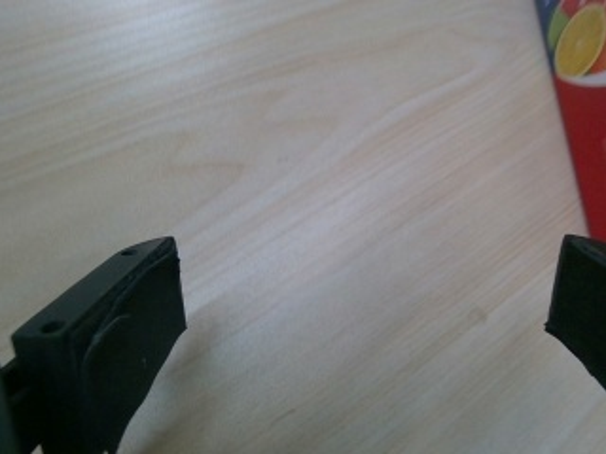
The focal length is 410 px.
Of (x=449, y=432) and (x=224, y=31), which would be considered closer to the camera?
(x=449, y=432)

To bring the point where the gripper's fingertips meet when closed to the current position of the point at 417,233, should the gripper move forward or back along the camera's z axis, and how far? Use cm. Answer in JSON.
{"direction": "forward", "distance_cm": 2.7}

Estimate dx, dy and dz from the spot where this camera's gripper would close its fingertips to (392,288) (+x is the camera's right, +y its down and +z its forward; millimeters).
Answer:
(13, 12, 18)

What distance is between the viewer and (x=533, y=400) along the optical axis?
12.0cm

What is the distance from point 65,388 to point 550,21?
0.745ft

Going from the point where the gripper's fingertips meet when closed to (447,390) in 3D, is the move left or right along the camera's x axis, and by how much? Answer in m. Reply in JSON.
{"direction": "right", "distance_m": 0.027}

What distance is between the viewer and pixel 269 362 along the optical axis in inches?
4.63

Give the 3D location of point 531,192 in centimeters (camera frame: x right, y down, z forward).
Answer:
(8.7, -1.3, 15.2)

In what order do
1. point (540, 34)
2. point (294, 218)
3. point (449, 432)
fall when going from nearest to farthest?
point (449, 432)
point (294, 218)
point (540, 34)

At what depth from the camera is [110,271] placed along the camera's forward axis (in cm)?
7.6

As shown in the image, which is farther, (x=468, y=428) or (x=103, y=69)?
(x=103, y=69)

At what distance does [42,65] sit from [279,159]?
9.1cm

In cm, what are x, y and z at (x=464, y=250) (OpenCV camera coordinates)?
(5.6, 0.8, 13.9)

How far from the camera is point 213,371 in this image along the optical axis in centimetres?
11.5

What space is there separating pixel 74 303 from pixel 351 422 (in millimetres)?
80

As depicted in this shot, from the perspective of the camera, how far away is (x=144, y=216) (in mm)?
131

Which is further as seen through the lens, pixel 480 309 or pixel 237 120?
pixel 237 120

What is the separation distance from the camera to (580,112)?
0.159m

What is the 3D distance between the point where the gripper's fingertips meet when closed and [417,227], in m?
0.037

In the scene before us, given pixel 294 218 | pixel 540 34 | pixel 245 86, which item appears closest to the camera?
pixel 294 218

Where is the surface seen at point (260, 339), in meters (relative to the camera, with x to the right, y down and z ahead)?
(-0.012, 0.033, 0.120)

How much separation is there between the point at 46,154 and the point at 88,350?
0.099 m

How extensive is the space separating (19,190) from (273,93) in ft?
0.295

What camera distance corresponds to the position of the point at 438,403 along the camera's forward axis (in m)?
0.117

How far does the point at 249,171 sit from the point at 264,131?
18mm

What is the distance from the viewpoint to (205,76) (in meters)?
0.157

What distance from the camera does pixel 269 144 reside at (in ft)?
0.485
